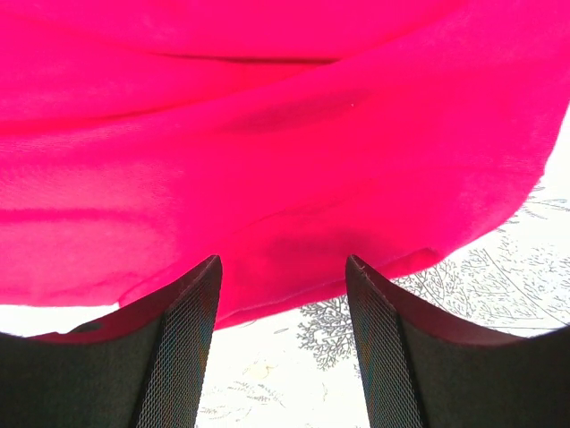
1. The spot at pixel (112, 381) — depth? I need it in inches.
2.3 in
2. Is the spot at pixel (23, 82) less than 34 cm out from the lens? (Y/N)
Y
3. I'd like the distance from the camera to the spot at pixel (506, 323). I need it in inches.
7.1 in
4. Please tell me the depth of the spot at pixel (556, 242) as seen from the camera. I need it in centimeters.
16.5 cm
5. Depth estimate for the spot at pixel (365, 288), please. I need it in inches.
4.4 in
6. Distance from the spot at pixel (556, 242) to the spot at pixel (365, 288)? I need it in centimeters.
11.7 cm
